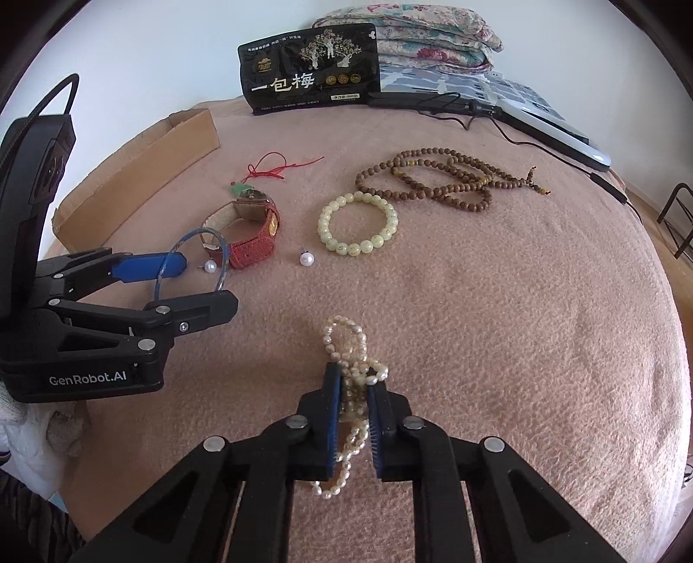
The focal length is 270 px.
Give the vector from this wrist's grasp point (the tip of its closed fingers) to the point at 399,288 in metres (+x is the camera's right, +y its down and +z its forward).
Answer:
(0.027, -0.043, 0.019)

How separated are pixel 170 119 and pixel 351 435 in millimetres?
525

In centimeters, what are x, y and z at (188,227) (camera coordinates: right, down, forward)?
(-14.1, -6.5, 19.8)

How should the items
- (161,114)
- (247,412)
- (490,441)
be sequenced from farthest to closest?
(161,114) > (247,412) > (490,441)

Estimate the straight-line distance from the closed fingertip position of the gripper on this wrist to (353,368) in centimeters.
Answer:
1.5

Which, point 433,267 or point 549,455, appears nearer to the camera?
point 549,455

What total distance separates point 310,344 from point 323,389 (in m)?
0.04

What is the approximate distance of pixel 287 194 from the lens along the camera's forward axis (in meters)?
0.21

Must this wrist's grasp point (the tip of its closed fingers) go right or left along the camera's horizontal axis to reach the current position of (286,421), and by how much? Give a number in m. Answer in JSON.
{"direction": "left", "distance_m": 0.021}

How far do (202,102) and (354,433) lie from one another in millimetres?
802

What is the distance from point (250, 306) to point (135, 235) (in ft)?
0.63

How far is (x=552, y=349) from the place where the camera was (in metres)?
0.12

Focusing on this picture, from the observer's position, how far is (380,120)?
30.0 cm

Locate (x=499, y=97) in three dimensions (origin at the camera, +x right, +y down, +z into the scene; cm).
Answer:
(42.0, -56.5, 48.9)

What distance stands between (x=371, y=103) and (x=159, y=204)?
1.063 ft

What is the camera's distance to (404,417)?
0.08 metres

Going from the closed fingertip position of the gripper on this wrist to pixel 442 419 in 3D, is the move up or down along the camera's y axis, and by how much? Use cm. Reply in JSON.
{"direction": "down", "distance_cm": 1.8}

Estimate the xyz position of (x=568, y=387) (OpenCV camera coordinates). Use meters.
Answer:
(0.121, 0.048, 0.104)

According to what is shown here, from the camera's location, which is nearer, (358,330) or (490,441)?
(490,441)

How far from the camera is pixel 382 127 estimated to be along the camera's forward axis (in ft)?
0.93

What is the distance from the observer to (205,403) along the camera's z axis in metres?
0.12

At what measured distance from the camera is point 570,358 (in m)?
0.11

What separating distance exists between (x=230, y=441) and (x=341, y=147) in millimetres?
276

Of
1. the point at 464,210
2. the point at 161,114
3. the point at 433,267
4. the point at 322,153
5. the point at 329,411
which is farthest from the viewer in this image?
the point at 161,114

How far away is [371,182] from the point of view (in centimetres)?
20.7

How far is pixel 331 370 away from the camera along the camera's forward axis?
111 mm

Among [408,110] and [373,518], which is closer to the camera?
[373,518]
